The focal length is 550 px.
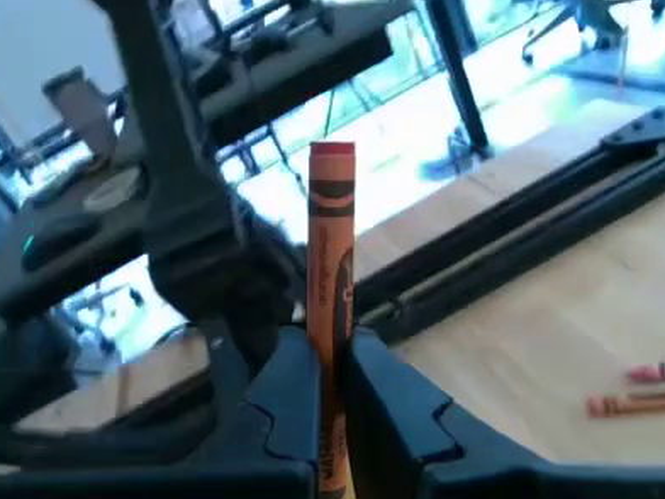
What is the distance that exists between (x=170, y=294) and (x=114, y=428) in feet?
0.607

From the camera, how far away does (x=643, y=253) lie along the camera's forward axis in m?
0.396

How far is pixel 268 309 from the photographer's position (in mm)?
374

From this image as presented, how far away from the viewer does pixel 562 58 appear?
308.1 cm

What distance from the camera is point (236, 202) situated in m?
0.352

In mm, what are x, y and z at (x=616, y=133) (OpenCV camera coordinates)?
(243, -100, 494)

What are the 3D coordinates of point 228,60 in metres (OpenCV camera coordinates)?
(-0.163, -0.293, 0.847)

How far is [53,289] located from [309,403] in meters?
0.746

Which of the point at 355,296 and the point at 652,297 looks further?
the point at 355,296

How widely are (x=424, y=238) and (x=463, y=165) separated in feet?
6.815

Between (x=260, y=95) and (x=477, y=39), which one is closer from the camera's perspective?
(x=260, y=95)

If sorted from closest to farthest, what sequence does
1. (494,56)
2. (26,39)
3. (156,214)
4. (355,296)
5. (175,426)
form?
(156,214) → (175,426) → (355,296) → (26,39) → (494,56)

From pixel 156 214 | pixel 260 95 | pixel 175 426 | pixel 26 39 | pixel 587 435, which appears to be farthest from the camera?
pixel 26 39

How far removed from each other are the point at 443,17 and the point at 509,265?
2.096 meters

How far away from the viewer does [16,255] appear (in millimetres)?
821

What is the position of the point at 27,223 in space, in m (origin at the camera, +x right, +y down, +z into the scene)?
(-0.553, -0.048, 0.955)

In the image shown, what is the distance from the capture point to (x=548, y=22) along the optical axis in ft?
10.792

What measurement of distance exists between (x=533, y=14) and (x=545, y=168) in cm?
326.2

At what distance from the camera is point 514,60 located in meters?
3.352

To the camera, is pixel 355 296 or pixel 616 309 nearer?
pixel 616 309

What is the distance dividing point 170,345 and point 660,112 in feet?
1.641

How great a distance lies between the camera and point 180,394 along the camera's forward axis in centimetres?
44.8

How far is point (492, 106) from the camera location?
2.942 m
